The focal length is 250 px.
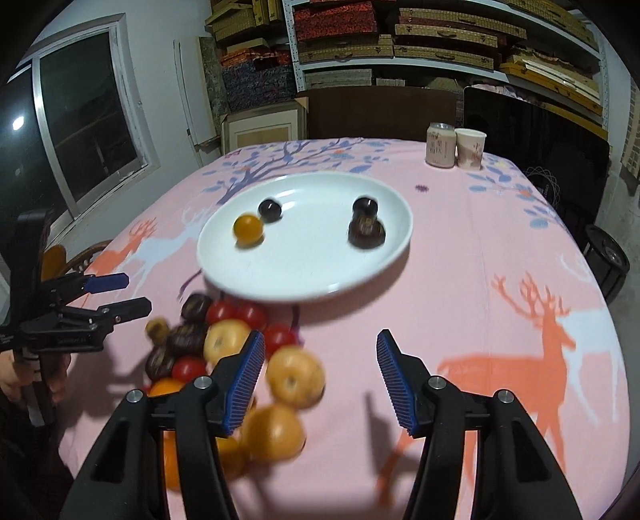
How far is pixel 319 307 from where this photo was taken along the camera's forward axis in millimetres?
229

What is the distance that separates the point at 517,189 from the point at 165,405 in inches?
22.13

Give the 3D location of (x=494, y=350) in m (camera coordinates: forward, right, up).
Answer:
(0.166, 0.148, -0.066)

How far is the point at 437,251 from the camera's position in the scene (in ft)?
0.863

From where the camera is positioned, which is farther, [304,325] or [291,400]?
[304,325]

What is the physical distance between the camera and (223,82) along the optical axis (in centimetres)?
128.0

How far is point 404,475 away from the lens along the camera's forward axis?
114 millimetres

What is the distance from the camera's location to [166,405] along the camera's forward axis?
6.3 cm

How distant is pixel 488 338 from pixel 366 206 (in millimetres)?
204

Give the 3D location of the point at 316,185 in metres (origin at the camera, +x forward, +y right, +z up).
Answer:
(0.370, -0.008, 0.137)

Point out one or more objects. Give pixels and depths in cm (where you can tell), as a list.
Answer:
- paper cup (469,149): 39.5 cm
- orange fruit (248,227): 28.2 cm
- drink can (440,145): 41.0 cm
- yellow fruit (295,376): 15.2 cm
- white plate (304,288)
- brown round fruit (366,232): 25.7 cm

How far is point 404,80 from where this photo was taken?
975mm

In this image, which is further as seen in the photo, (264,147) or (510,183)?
(264,147)

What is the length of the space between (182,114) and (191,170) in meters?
0.406

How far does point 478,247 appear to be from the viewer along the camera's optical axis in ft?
0.844

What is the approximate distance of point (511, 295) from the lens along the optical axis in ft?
0.654

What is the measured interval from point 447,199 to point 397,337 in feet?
0.878

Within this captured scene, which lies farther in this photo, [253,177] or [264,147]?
[264,147]
